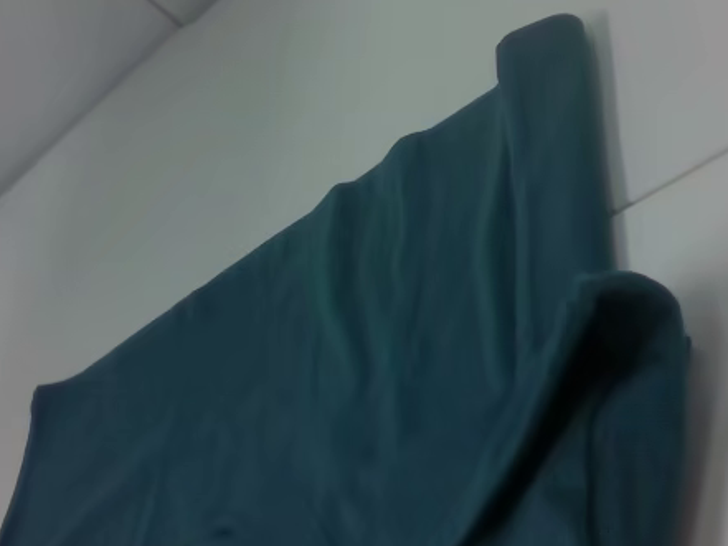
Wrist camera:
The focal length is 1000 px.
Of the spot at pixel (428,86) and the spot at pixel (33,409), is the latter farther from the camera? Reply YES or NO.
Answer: YES.
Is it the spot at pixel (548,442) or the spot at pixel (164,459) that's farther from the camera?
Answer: The spot at pixel (164,459).
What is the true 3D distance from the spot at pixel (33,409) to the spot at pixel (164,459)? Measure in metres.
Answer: 0.237 m.
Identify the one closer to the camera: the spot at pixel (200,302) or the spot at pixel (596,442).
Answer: The spot at pixel (596,442).
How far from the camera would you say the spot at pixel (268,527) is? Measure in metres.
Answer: 0.464 m.
